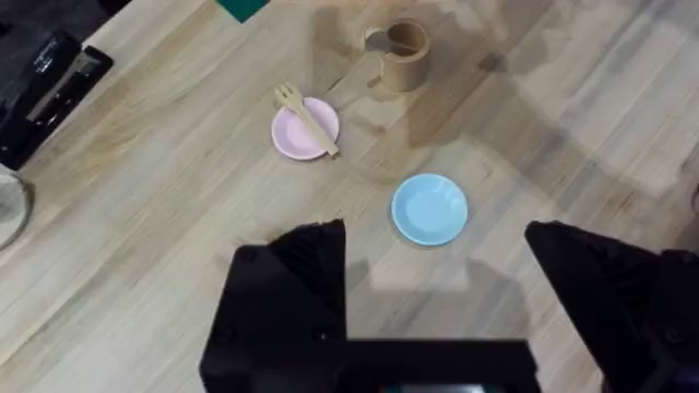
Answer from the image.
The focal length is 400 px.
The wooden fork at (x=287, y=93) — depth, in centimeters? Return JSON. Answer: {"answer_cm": 46.9}
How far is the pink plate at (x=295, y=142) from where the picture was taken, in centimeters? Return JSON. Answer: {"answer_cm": 46.6}
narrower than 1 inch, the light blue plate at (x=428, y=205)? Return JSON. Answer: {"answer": false}
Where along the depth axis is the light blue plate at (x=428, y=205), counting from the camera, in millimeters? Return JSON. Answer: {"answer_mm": 429}
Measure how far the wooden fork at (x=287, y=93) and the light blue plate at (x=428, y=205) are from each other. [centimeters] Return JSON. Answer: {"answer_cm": 21.0}
